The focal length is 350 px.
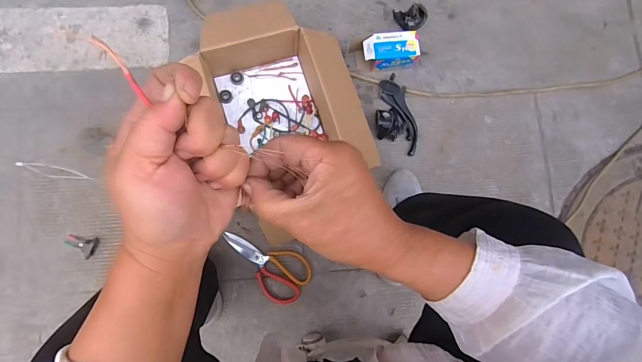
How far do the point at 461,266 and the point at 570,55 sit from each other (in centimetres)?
91.0

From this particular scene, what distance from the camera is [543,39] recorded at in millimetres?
868

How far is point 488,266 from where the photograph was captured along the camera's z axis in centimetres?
24.3

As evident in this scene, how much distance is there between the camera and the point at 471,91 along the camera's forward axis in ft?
2.76

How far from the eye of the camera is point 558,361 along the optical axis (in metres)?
0.24

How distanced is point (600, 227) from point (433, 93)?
0.53 metres

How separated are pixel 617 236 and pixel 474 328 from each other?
2.831 ft

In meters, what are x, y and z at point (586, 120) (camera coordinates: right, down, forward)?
(0.672, -0.153, 0.880)

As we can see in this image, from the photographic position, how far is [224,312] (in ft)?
2.43

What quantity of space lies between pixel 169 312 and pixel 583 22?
1.11 meters

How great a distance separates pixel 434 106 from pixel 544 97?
289 mm

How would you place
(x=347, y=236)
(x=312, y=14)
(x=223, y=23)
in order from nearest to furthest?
(x=347, y=236), (x=223, y=23), (x=312, y=14)

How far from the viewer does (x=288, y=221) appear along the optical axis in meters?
0.23

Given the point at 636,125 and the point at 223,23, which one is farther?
the point at 636,125

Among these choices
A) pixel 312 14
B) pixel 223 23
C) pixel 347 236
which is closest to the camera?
pixel 347 236

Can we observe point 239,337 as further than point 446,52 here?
No

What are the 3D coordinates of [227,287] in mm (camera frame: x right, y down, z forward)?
(-201, 228, 747)

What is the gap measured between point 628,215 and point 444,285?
0.93 m

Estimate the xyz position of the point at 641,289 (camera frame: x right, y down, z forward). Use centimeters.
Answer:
(79.4, 26.9, 86.1)

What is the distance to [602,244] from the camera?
2.779 ft

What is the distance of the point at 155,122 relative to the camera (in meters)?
0.20

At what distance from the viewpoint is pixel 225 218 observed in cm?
24.4

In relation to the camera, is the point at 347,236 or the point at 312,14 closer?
the point at 347,236
